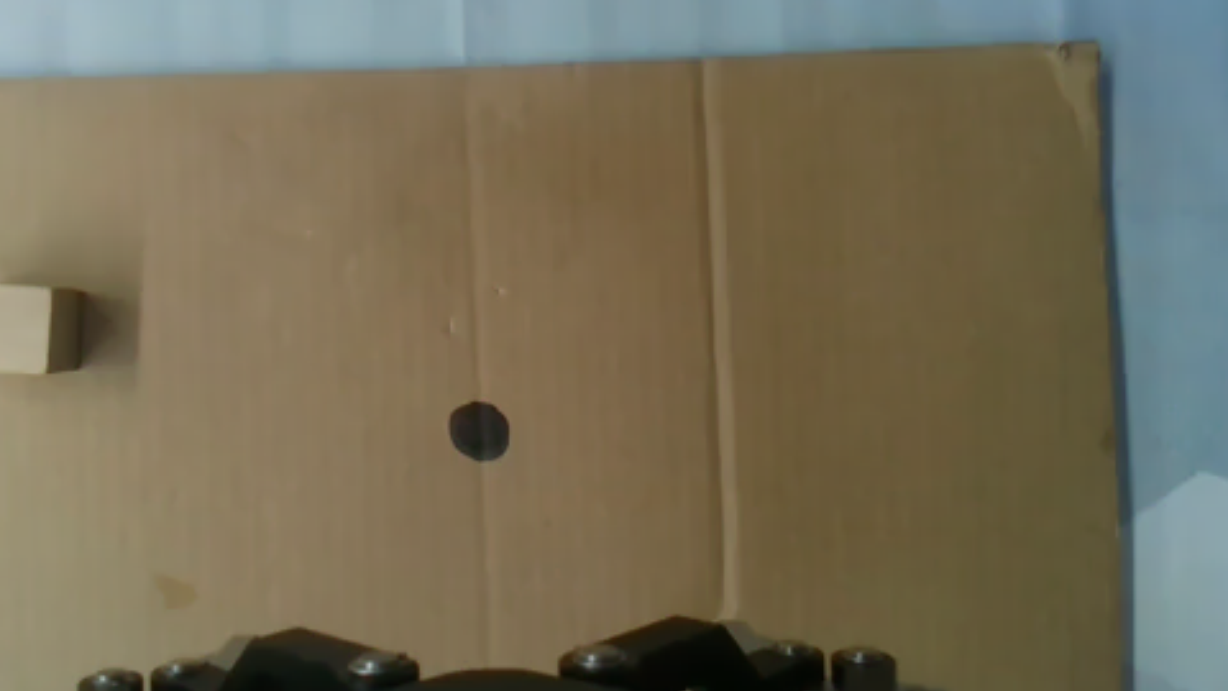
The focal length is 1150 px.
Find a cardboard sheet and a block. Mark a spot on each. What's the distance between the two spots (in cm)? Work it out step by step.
Cardboard sheet: at (743, 262), depth ≈ 41.5 cm
Block: at (21, 321), depth ≈ 38.1 cm
Difference in the image plane ≈ 24.5 cm
Depth difference = 41.5 − 38.1 = 3.4 cm
Straight-line distance = √(difference in the image plane² + depth difference²) = √(24.5² + 3.4²) = 24.7 cm
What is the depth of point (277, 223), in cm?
41.4
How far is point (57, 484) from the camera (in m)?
0.41
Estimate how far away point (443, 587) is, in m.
0.41
